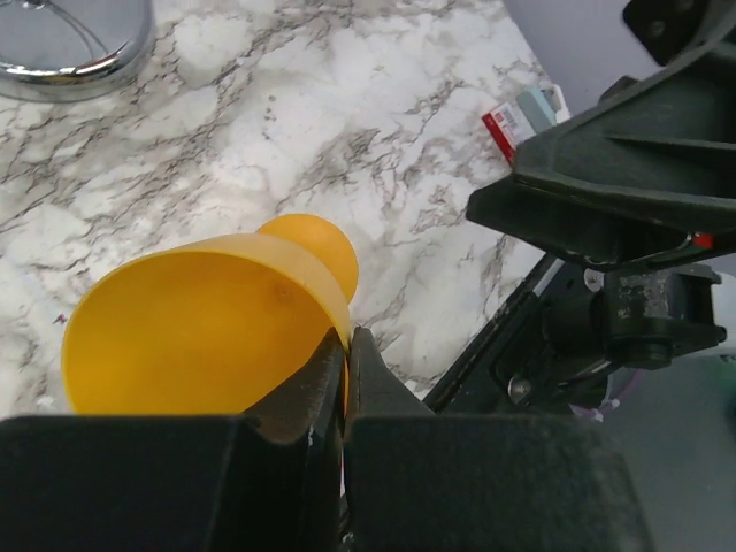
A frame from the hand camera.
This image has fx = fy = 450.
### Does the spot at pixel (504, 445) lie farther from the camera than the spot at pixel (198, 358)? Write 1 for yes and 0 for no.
0

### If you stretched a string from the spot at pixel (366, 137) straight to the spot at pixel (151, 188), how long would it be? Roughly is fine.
190mm

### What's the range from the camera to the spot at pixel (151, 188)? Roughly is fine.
That's 306mm.

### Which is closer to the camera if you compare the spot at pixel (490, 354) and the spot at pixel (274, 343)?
Looks like the spot at pixel (274, 343).

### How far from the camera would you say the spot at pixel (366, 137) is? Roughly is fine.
Depth: 408mm.

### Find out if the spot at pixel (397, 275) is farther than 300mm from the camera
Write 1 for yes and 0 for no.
1

